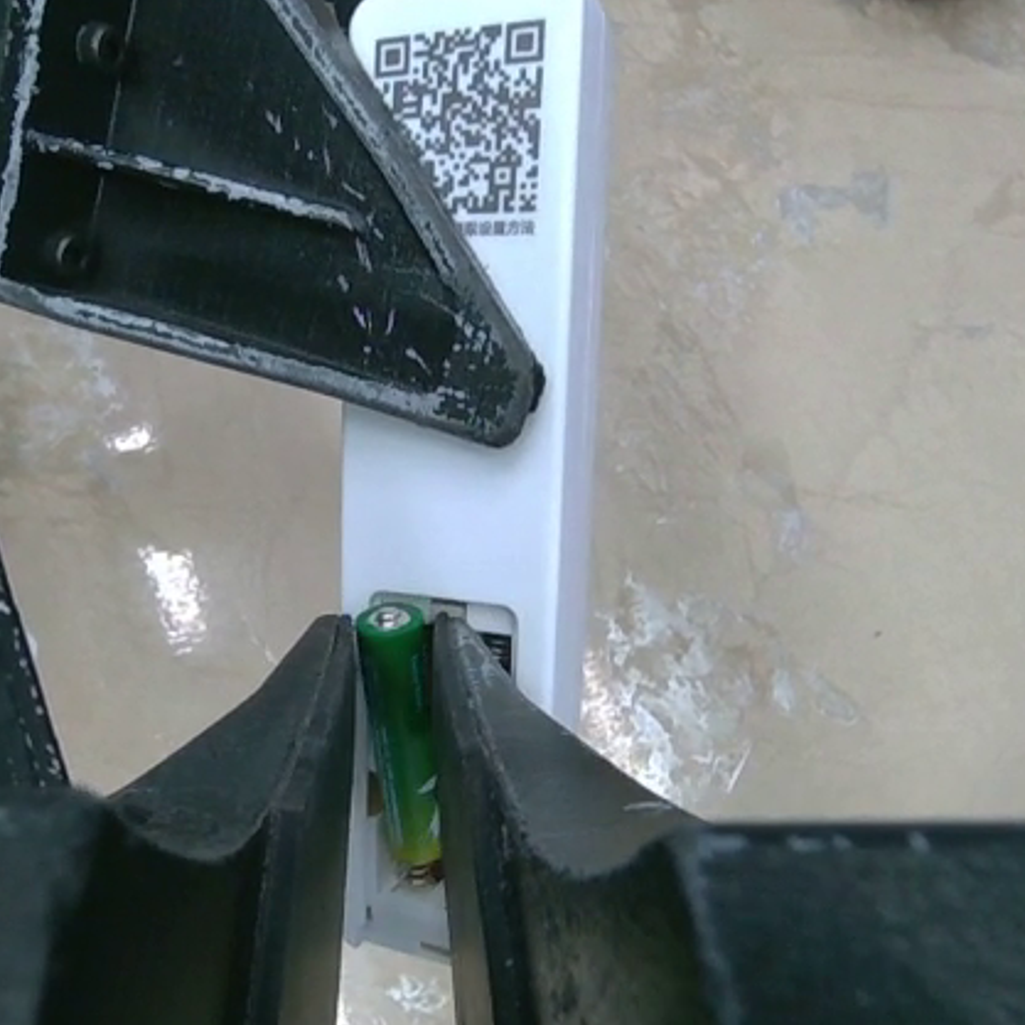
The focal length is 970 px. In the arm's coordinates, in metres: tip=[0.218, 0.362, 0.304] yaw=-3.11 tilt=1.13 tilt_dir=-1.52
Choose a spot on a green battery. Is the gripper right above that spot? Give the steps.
Green battery: at (399, 741)
Where the gripper would land: (393, 635)
Offset right in the image ≈ 0.001 m
Offset up in the image ≈ -0.016 m
Image right, in the arm's axes = (cos(yaw), sin(yaw)) = (cos(-3.11), sin(-3.11)) = (-1.000, -0.032)
Image up, in the arm's axes = (-sin(yaw), cos(yaw)) = (0.032, -1.000)
Move = offset right × image right + offset up × image up = 0.001 × (-1.000, -0.032) + (-0.016) × (0.032, -1.000) = (-0.002, 0.016) m
New position = tip + move = (0.218, 0.362) + (-0.002, 0.016) = (0.216, 0.378) m
Distance to move = √((-0.002)² + 0.016²) = 0.016 m
Lined up (within 0.02 m)? 0.016 < 0.02, so yes
